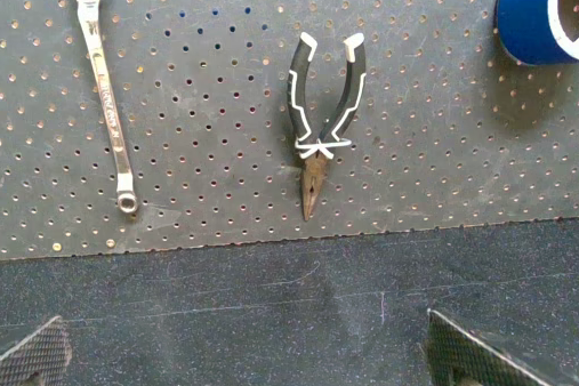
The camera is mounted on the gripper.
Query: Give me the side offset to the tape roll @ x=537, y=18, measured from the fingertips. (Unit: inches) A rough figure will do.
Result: right 8 inches
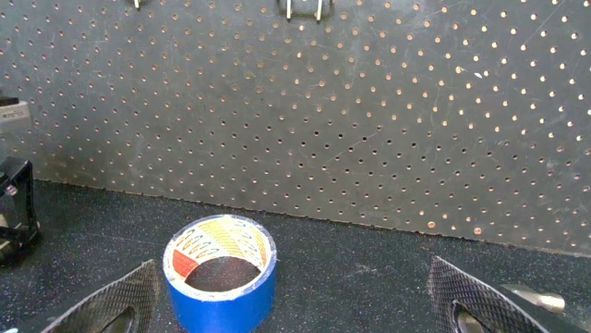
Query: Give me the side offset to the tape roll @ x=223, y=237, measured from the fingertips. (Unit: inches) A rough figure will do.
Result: left 3 inches
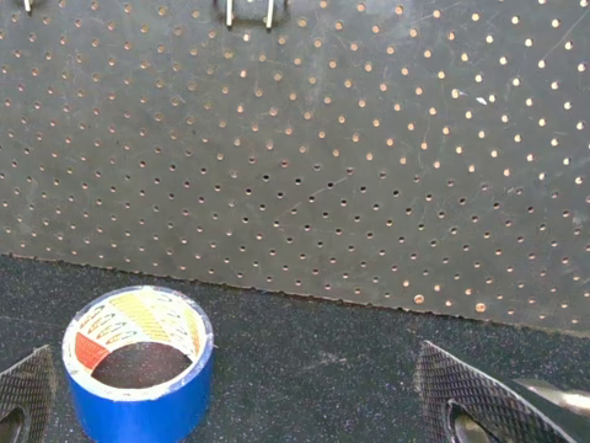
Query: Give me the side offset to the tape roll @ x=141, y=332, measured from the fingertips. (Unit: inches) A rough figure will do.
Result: left 3 inches
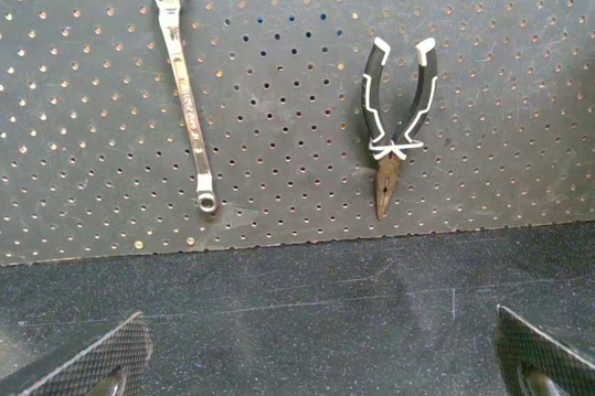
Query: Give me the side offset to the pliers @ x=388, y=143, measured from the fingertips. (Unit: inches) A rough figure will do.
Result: right 2 inches
